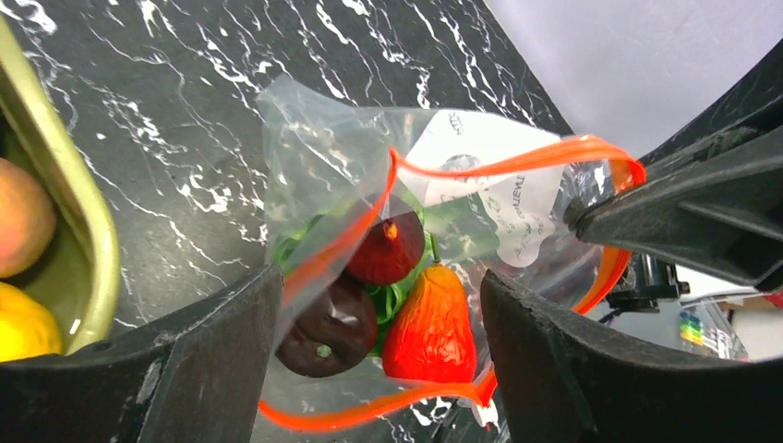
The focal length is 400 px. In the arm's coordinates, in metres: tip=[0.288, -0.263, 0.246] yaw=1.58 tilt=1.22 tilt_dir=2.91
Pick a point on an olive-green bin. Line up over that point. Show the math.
Olive-green bin: pixel (72, 281)
Spot straight below the gripper: (235, 309)
Gap right in the image ≈ -0.114 m
Gap up in the image ≈ 0.013 m
Image right, in the arm's axes = (cos(yaw), sin(yaw)) = (cos(1.58), sin(1.58)) = (-0.009, 1.000)
Image up, in the arm's axes = (-sin(yaw), cos(yaw)) = (-1.000, -0.009)
Move = gap right * image right + gap up * image up = -0.114 * (-0.009, 1.000) + 0.013 * (-1.000, -0.009) = (-0.012, -0.114) m
Target = tip + move = (0.288, -0.263) + (-0.012, -0.114) = (0.276, -0.377) m
Distance to move = sqrt((-0.012)^2 + (-0.114)^2) = 0.115 m
Already lined up (within 0.02 m)? 0.115 >= 0.02, so no
